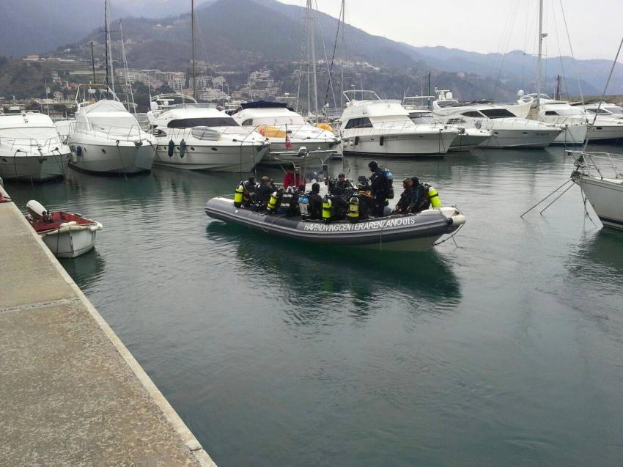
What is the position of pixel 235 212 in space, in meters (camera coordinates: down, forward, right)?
(-0.60, 15.72, -2.15)

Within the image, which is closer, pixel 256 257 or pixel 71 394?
pixel 71 394

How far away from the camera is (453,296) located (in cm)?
1079

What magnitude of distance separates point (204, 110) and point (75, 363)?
26922 mm

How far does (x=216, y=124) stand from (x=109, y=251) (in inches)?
663

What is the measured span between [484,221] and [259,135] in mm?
14988

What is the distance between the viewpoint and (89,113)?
94.9 feet

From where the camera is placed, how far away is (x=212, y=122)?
98.2 ft

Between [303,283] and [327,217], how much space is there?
2147 mm

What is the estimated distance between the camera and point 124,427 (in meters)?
4.57

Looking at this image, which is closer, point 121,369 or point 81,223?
point 121,369

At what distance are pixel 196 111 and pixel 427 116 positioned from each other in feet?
51.8

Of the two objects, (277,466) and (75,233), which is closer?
(277,466)

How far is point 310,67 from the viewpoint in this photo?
41562mm

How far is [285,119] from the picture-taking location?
32344mm

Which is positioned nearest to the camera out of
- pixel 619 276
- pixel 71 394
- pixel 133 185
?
pixel 71 394

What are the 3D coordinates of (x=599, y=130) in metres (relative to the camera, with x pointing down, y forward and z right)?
(-7.48, 40.41, 21.03)

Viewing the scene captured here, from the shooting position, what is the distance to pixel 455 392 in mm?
7234

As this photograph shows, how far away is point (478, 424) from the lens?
658 centimetres

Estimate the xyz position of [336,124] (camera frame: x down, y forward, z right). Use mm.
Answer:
(-8009, 40906, 1867)

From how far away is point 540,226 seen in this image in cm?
1602

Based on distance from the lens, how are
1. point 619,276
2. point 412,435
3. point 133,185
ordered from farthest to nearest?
point 133,185
point 619,276
point 412,435

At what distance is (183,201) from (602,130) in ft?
108
